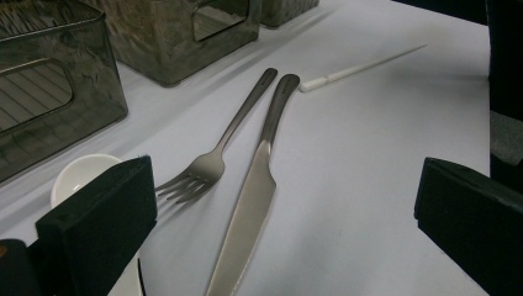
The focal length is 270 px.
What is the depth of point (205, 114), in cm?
22.6
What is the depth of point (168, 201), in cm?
16.5
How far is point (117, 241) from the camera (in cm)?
6.8
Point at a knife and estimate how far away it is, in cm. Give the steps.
Pixel: (254, 199)
Endpoints: (244, 183), (272, 192)
Size in pixels = sqrt((272 - 244)^2 + (192 - 183)^2) = 29 px
True size ≈ 2.0 cm
Distance = focal length * true size / size in pixels = 270 * 2.0 / 29 = 18.6 cm
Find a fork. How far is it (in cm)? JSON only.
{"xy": [189, 185], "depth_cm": 17.4}
